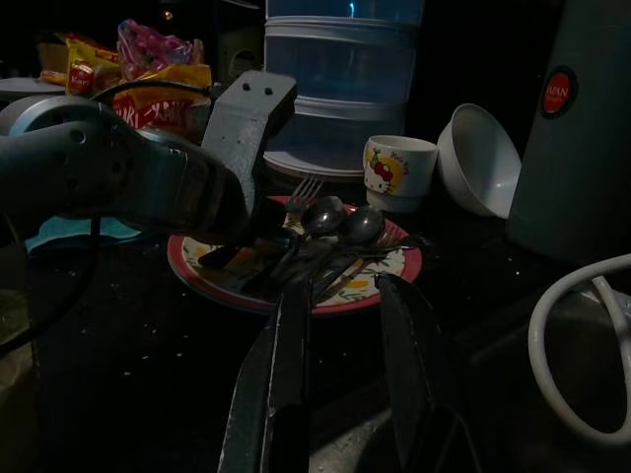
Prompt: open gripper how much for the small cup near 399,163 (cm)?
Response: 8.0

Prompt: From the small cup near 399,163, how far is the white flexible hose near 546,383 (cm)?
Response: 26.7

